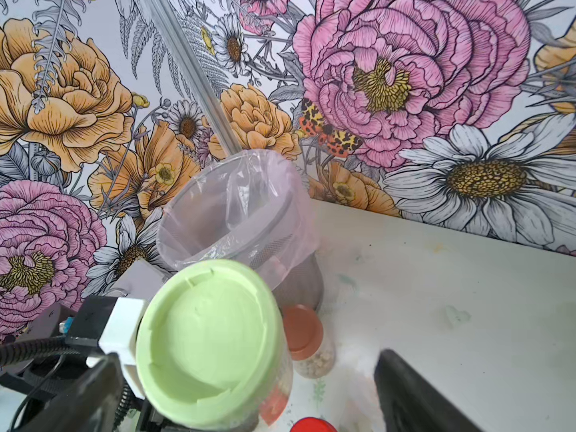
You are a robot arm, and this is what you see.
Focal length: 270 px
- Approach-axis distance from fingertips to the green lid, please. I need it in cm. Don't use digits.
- four centimetres
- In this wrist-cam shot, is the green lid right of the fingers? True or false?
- false
